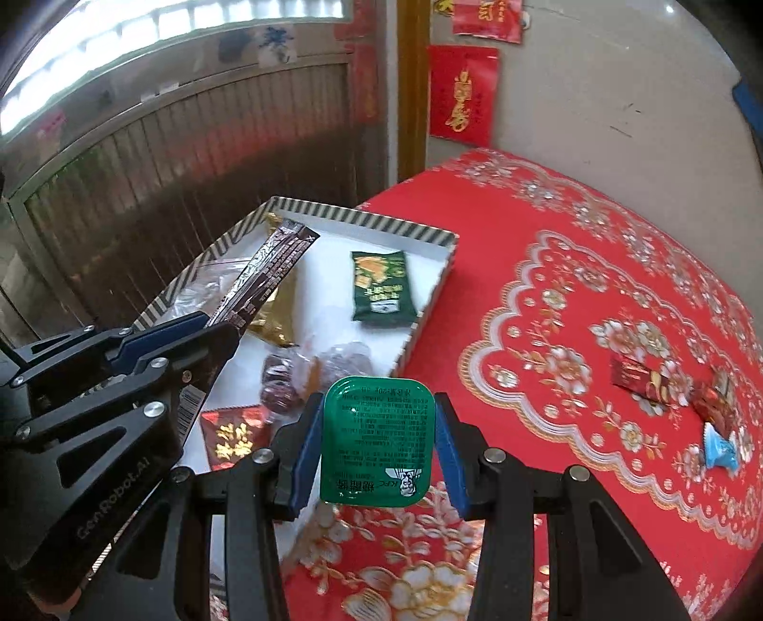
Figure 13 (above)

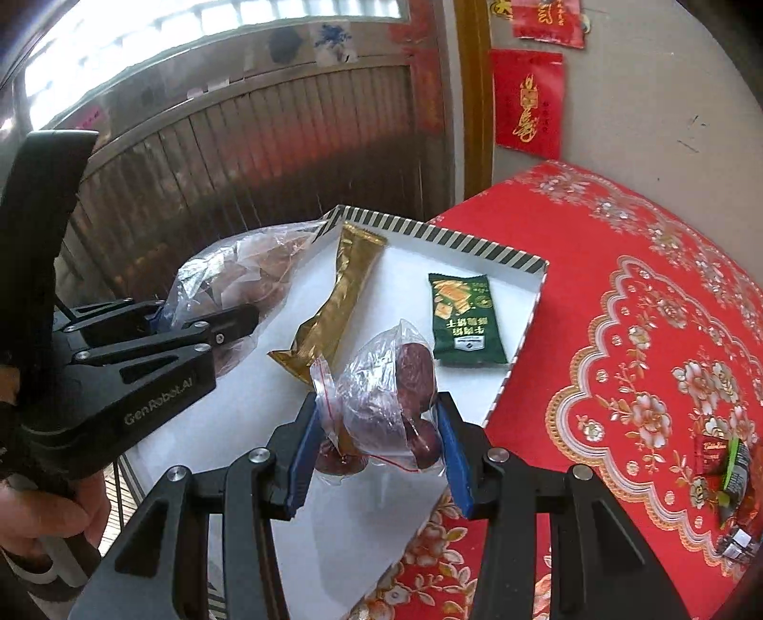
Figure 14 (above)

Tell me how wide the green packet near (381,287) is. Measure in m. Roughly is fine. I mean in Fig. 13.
0.05 meters
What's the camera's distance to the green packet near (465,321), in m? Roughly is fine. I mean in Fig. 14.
0.21 meters
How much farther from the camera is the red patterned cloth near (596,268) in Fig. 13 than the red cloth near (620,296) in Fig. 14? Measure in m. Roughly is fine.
0.07 meters
